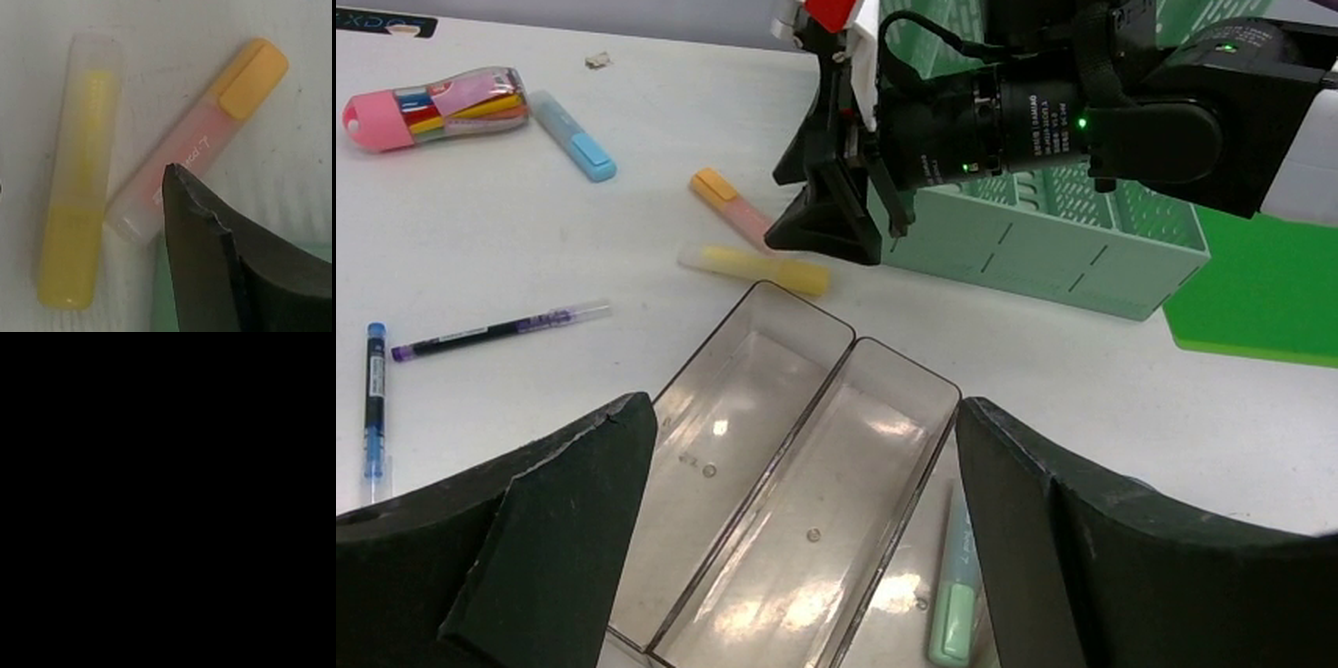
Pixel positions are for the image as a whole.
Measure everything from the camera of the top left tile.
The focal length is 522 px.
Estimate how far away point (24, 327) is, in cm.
22.1
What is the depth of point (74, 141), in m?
0.23
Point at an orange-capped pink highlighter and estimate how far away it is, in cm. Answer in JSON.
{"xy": [201, 141], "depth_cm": 23.6}
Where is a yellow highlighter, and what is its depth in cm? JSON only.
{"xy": [79, 190], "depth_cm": 22.3}
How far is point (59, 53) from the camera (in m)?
0.24
